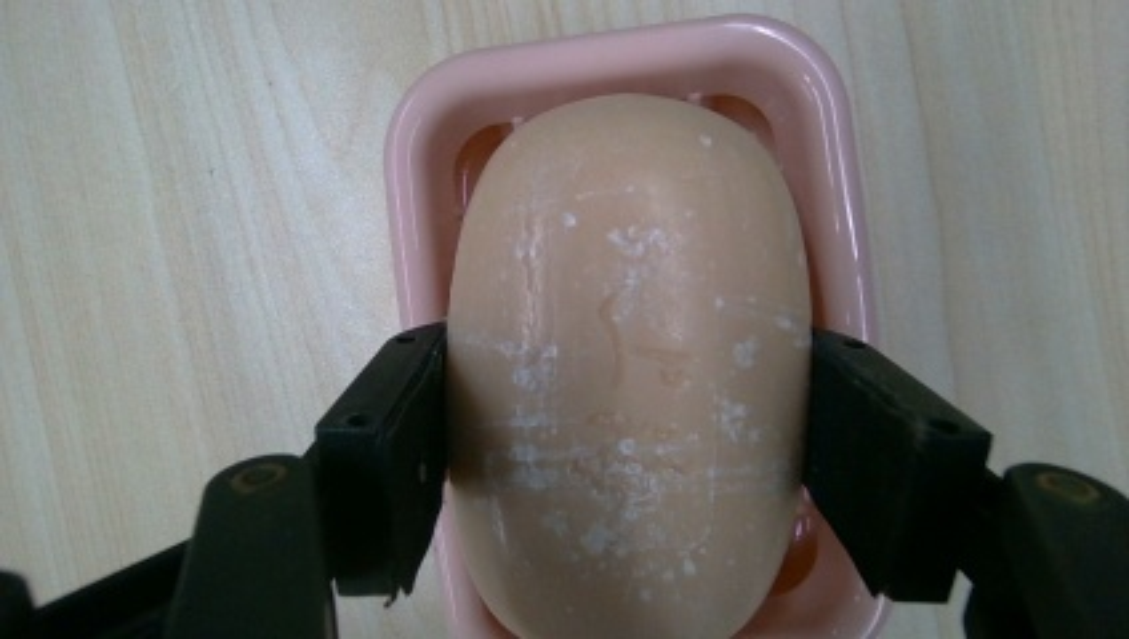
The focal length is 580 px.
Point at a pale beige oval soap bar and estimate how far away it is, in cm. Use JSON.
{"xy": [629, 323], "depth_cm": 7.2}
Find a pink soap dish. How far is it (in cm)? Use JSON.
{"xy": [738, 65], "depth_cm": 10.3}
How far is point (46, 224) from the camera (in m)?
0.142
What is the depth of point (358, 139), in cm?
13.8
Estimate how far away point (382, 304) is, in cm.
13.9
